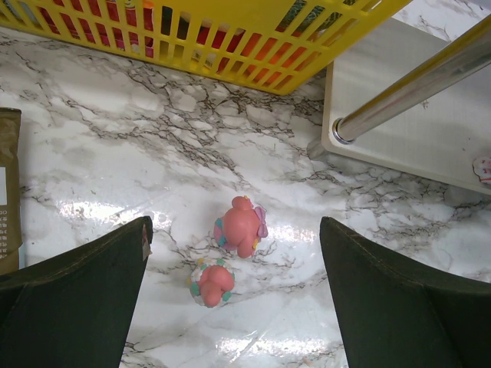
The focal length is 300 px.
How wide do my fingers need to spread to hold the pink bear toy near (241,229)? In inches, please.

I'd say 1.6 inches.

Please estimate how far the pink bear toy near (241,229) lies from the brown pouch near (11,234). In inches, please.

My estimate is 7.9 inches.

How far is the pink bear toy near (241,229) from where the picture was taken? In inches, please.

It's roughly 11.0 inches from the lens.

